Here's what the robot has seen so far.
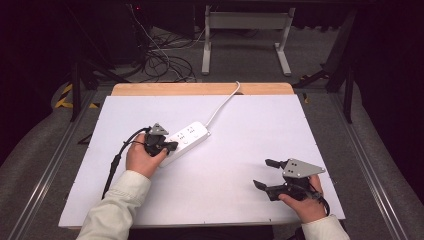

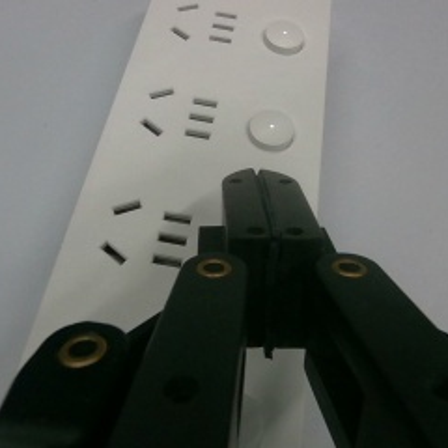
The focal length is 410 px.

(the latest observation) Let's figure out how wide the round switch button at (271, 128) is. 0.014 m
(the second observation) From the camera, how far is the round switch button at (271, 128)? 0.128 m
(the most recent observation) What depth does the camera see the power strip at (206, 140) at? 0.126 m
